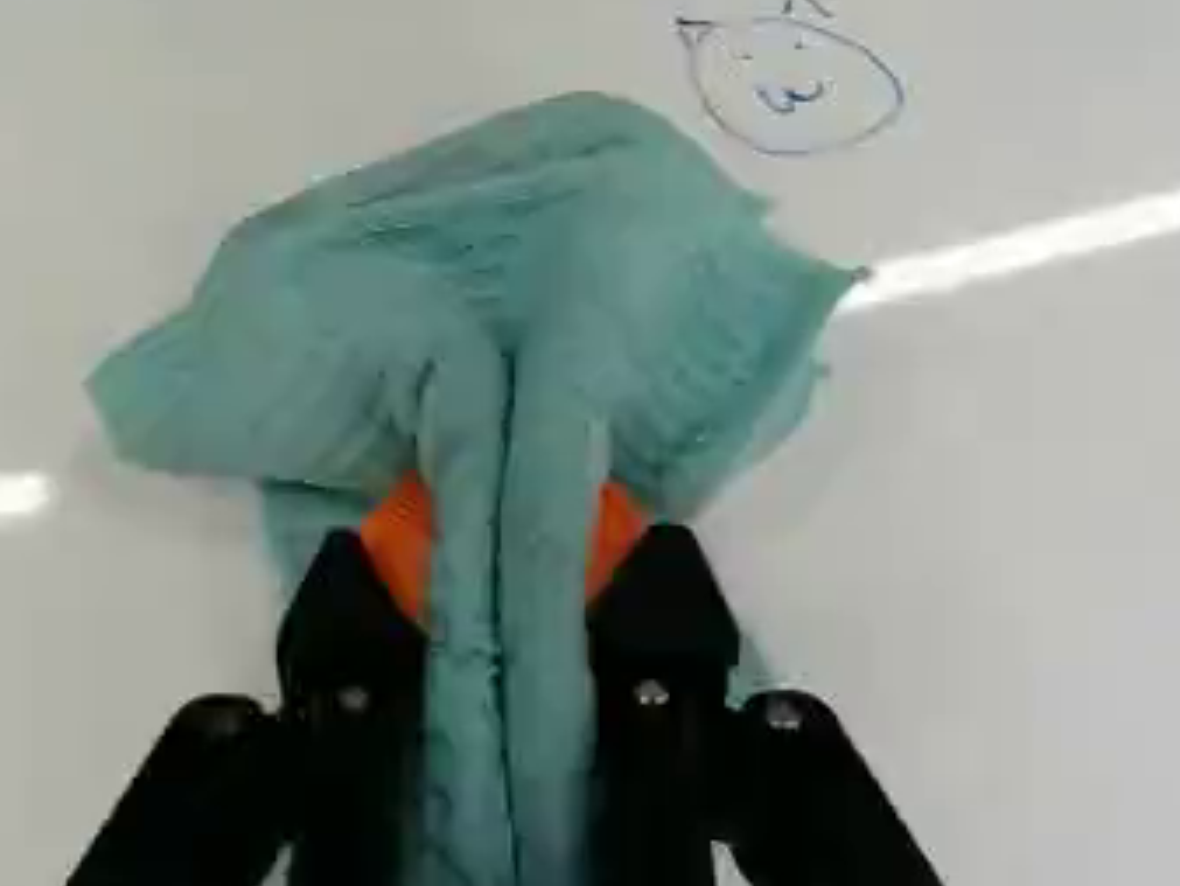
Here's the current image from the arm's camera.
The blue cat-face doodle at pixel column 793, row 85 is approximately 6.0 centimetres in width.
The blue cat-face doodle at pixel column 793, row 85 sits 26.0 centimetres from the camera.
